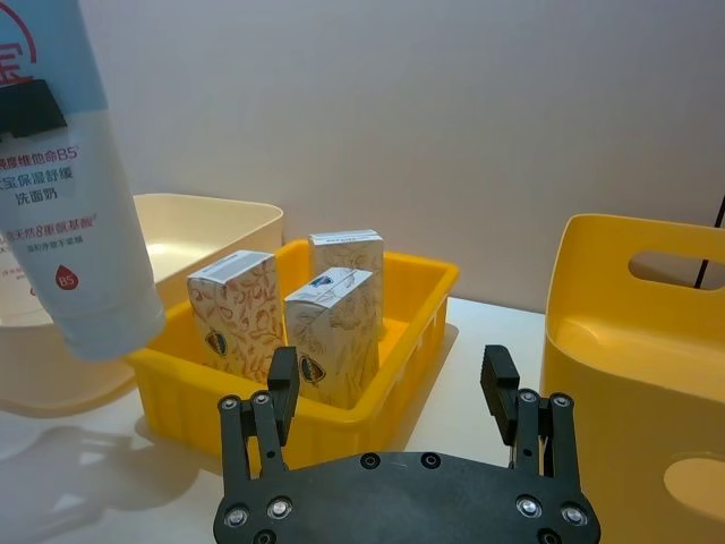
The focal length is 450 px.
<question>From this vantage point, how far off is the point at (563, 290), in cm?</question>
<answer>That's 44.5 centimetres.</answer>
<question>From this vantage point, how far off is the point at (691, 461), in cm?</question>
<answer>That's 30.6 centimetres.</answer>
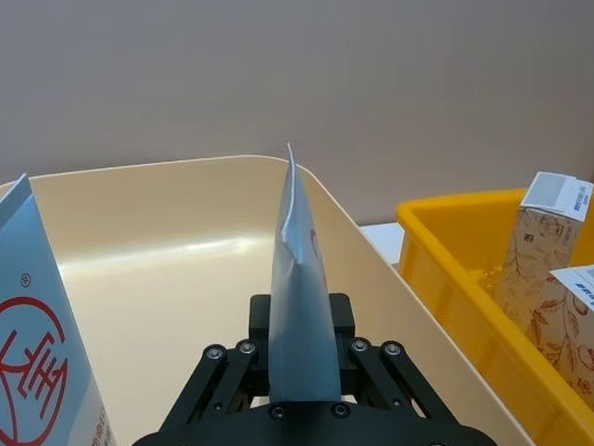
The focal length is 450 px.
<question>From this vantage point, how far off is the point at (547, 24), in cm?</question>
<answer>That's 38.0 centimetres.</answer>
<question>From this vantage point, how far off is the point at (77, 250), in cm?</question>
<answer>That's 35.5 centimetres.</answer>
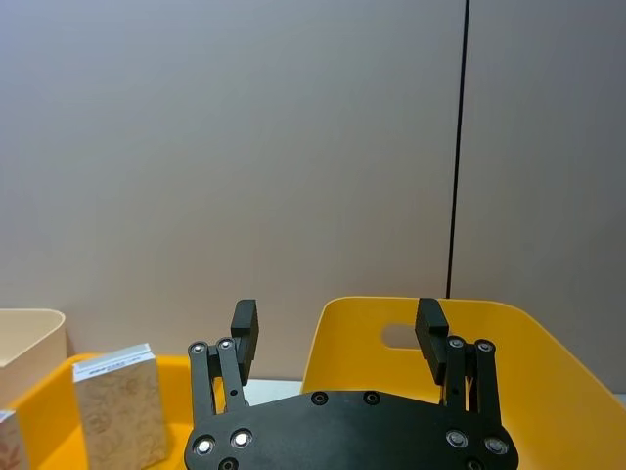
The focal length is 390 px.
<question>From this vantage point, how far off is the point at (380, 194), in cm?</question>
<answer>That's 41.1 centimetres.</answer>
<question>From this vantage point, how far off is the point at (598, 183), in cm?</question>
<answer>That's 39.0 centimetres.</answer>
